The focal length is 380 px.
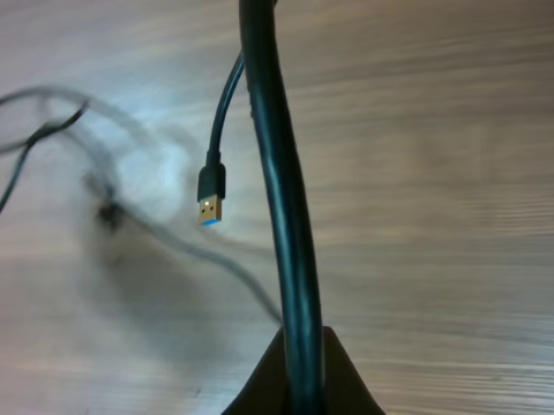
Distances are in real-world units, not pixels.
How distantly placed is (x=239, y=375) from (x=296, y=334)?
14.99 inches

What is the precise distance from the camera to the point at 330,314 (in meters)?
0.368

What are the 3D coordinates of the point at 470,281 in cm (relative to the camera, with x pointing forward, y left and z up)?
(32.3, -17.5, -6.7)

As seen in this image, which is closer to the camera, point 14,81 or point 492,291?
point 492,291

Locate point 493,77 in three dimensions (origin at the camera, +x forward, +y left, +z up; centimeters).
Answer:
(29.9, -18.3, 11.0)

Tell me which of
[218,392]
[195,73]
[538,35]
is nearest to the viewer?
[538,35]

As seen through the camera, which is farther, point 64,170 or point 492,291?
point 64,170

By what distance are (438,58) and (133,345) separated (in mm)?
444

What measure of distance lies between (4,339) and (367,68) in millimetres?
559

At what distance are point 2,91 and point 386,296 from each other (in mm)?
496

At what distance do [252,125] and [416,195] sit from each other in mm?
171

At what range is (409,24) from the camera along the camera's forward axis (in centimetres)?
31.5

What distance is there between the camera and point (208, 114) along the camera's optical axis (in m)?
0.386

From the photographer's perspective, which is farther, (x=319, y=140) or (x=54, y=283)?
(x=54, y=283)

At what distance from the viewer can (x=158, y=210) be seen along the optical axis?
1.371 ft

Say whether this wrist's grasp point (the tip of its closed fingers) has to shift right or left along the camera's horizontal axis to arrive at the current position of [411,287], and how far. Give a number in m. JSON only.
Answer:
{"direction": "right", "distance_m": 0.118}

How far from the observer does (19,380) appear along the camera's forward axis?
20.33 inches

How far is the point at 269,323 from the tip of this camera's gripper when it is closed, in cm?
30.9

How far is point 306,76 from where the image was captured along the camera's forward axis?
350 mm

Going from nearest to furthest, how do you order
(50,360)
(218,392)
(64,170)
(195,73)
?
1. (195,73)
2. (218,392)
3. (64,170)
4. (50,360)

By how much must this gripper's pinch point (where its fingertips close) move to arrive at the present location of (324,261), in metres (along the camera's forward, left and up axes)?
(0.270, -0.040, -0.018)

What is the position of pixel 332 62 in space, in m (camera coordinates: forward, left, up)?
(0.341, -0.052, 0.133)

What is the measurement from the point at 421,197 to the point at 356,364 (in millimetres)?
178

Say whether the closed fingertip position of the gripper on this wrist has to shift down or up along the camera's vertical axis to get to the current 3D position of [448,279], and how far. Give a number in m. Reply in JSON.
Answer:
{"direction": "down", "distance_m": 0.031}

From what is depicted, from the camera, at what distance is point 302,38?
1.138ft

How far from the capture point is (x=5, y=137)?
47.6cm

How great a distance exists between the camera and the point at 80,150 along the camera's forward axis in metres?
0.443
